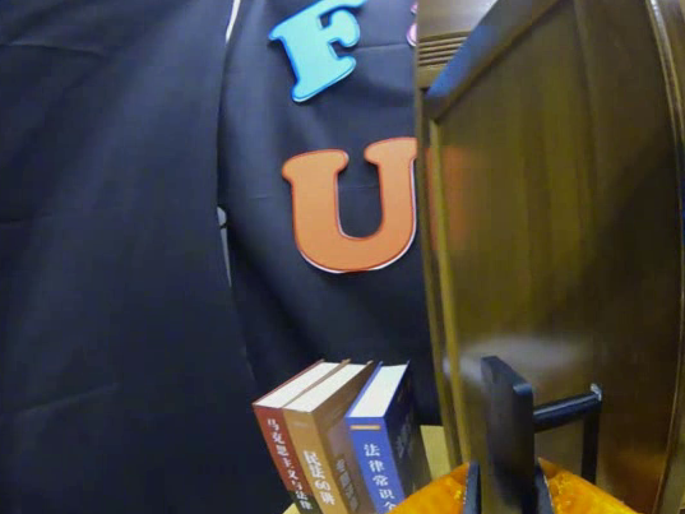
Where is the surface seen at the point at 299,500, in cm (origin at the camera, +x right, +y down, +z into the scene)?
(-8.6, 32.7, 42.6)

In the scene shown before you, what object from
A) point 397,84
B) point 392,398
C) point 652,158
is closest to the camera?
point 652,158

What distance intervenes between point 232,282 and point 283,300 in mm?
130

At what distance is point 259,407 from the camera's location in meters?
0.41

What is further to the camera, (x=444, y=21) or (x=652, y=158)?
(x=444, y=21)

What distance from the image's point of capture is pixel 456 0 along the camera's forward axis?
30.0 centimetres

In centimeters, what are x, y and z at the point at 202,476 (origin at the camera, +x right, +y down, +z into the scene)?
(-34.8, 48.2, 71.4)

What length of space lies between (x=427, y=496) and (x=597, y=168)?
137 millimetres

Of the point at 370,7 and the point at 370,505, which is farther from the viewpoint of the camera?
the point at 370,7

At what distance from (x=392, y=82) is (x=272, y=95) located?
0.924ft

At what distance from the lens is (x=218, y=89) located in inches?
33.20

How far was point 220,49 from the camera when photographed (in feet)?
2.73

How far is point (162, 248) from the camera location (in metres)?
0.75

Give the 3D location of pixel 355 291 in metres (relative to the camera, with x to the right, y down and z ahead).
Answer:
(0.024, 0.077, 0.816)

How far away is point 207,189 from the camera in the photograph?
829 mm

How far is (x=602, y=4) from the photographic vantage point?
9.5cm

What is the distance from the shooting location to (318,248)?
83.2 cm

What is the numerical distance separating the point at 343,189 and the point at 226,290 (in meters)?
0.34

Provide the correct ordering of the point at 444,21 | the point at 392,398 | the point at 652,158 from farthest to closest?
the point at 392,398
the point at 444,21
the point at 652,158

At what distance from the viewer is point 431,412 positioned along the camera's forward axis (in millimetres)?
779

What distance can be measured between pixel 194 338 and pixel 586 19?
0.82 metres

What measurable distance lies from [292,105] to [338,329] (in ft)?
1.82

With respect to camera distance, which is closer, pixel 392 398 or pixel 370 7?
pixel 392 398
